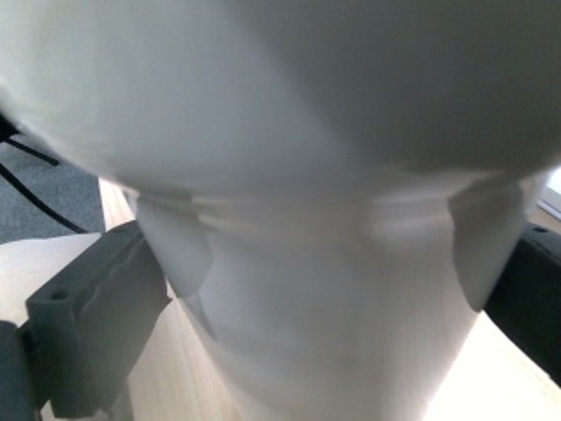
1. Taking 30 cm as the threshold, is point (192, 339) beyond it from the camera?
nope
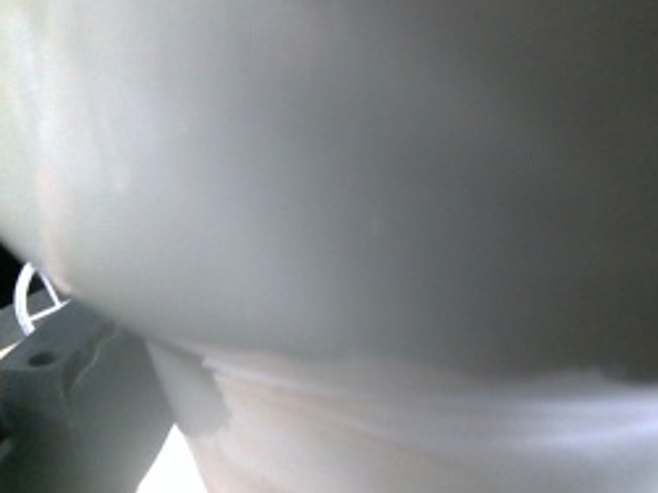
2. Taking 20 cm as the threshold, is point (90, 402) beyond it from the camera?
nope
